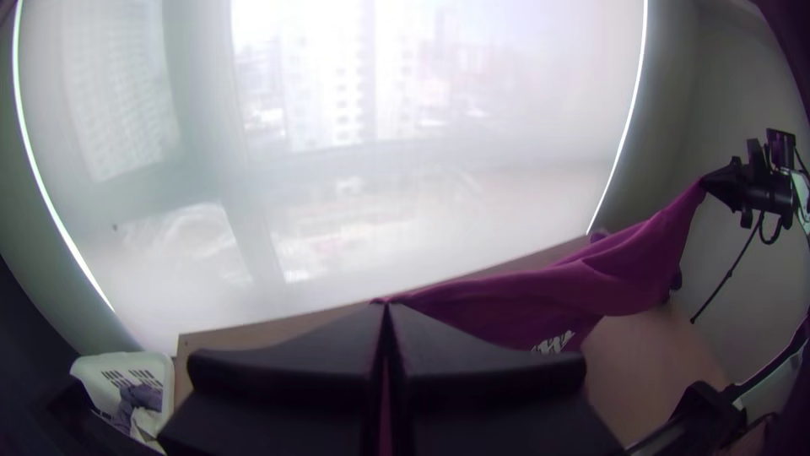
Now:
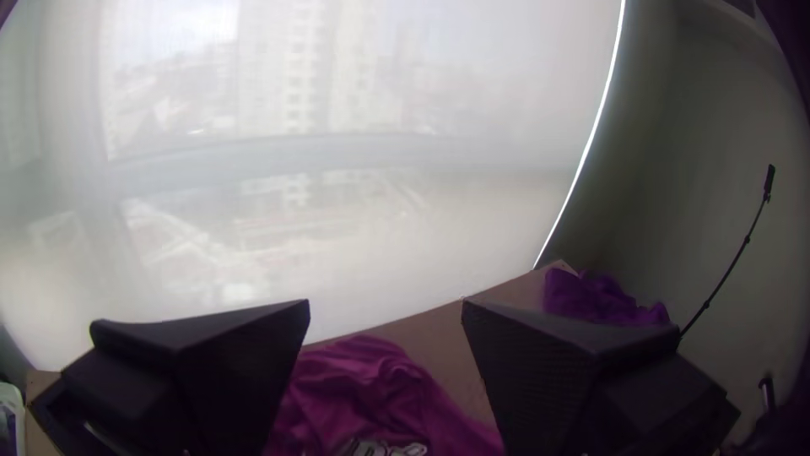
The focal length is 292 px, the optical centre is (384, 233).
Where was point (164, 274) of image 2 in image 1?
[317, 243]
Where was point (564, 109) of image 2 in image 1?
[599, 109]
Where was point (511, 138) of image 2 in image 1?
[561, 135]
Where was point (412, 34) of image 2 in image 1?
[493, 70]
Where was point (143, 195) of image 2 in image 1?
[311, 184]
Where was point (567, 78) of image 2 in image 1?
[600, 84]
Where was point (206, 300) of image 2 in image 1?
[345, 262]
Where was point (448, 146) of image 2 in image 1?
[518, 145]
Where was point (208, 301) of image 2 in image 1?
[347, 263]
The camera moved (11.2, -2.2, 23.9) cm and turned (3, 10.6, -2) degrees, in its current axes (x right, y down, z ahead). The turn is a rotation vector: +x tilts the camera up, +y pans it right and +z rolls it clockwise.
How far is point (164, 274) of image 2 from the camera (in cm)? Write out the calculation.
Same point in image 1: (317, 243)
Lens distortion: too large to triangulate
Depth by eye: about 42.3 cm
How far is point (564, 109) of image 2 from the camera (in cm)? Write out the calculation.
Same point in image 1: (599, 109)
Lens distortion: too large to triangulate
Depth by eye: about 62.5 cm
